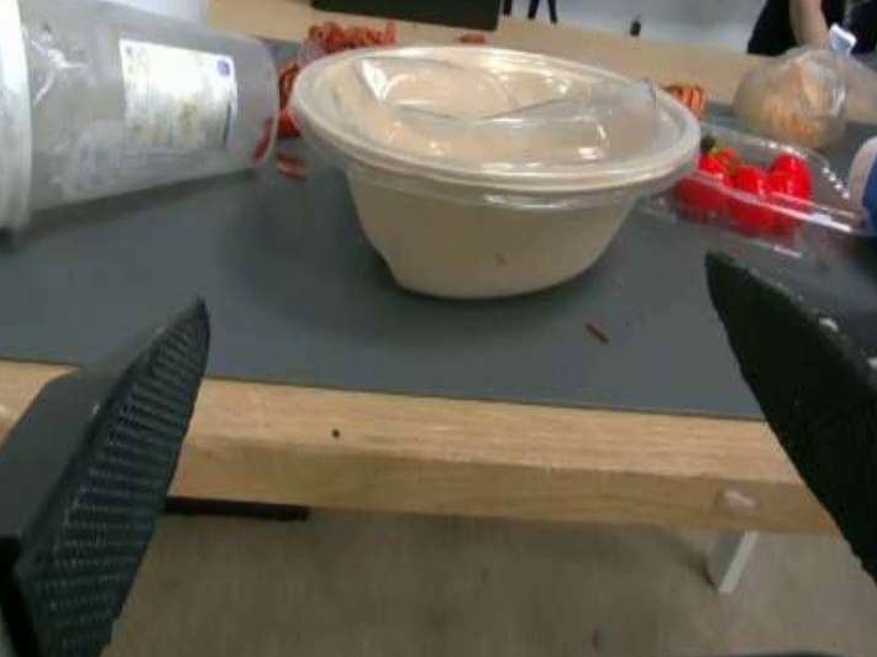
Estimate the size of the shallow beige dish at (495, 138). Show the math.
Real size ≈ 13.1 cm
Opposite edges: (495, 50), (495, 297)
Apparent size = 297 - 50 = 247 px
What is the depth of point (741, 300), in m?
0.11
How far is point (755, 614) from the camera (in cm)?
112.9
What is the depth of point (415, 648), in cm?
100.7
